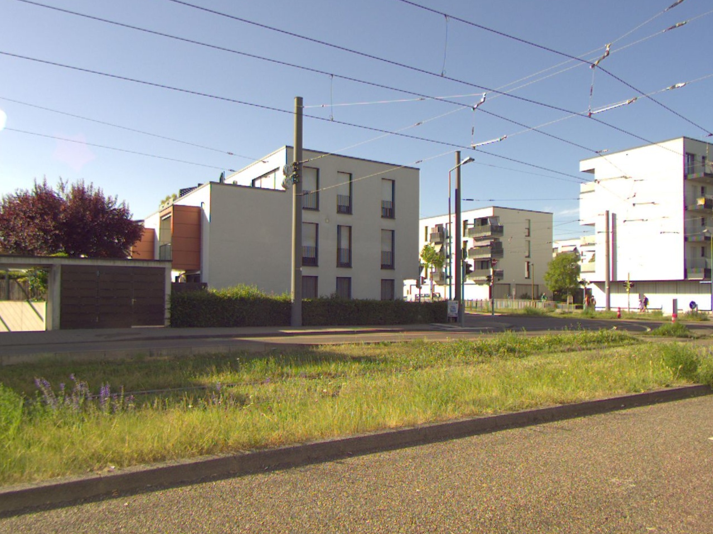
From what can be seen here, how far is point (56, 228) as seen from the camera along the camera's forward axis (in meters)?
24.5

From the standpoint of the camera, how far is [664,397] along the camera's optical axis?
7.60m

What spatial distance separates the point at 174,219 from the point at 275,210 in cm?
518

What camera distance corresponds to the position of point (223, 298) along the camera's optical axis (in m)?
22.6

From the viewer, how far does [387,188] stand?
3348 centimetres

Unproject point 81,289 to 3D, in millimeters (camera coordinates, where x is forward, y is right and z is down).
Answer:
(19648, -10278, 784)

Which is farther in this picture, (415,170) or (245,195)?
(415,170)

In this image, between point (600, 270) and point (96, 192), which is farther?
point (600, 270)

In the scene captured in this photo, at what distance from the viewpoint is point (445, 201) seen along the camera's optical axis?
1249 inches

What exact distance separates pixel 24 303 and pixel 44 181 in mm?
6110

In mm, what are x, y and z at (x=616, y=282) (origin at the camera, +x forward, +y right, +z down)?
(62894, 28238, 1649)

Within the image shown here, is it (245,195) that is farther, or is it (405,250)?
(405,250)

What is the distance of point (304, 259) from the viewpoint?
29.8m

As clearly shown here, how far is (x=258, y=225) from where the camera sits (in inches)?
1101

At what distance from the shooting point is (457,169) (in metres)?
34.8

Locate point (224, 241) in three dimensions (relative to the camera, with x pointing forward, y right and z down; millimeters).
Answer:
(26730, -6577, -1226)

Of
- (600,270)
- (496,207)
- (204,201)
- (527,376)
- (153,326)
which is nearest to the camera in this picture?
(527,376)

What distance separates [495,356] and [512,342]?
8.06 ft

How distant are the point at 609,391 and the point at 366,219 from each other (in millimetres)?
25448

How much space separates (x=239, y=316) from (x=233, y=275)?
176 inches

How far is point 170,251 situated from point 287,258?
6126 millimetres

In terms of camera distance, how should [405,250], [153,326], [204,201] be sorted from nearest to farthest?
[153,326] < [204,201] < [405,250]

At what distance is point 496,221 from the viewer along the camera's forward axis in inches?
3033
